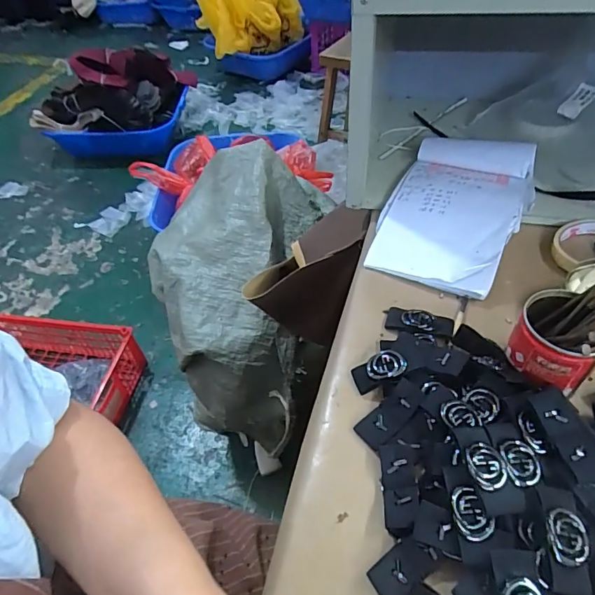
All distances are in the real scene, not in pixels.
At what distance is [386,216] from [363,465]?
294 millimetres

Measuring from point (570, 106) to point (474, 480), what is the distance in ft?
1.61

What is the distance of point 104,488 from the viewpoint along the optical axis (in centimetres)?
27.6

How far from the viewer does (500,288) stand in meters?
0.46

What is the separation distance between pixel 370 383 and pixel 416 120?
1.603 ft

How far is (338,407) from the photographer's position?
0.38m

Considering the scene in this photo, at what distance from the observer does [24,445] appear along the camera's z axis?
0.822 feet

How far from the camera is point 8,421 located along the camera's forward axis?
0.816 ft

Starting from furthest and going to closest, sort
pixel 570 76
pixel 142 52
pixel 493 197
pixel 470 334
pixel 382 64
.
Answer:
pixel 142 52 → pixel 382 64 → pixel 570 76 → pixel 493 197 → pixel 470 334

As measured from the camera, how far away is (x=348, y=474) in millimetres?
343

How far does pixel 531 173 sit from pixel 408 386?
358mm

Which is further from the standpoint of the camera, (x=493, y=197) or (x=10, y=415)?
(x=493, y=197)

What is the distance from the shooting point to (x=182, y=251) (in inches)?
38.55

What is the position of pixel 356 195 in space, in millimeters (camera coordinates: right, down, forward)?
(73, -125, 553)

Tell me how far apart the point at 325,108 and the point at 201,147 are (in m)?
0.51

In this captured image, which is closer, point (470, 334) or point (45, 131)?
point (470, 334)

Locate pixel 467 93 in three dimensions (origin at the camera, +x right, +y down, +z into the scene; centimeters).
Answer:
(28.6, -34.2, 75.3)

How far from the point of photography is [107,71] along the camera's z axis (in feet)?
7.67

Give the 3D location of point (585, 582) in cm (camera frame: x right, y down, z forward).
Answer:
(17.1, 16.9, 26.7)

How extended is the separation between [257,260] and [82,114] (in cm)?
181.5

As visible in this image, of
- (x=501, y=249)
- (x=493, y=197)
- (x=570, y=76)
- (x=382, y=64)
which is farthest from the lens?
(x=382, y=64)

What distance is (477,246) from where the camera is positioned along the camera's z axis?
47.3cm

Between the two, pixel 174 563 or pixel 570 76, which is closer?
pixel 174 563
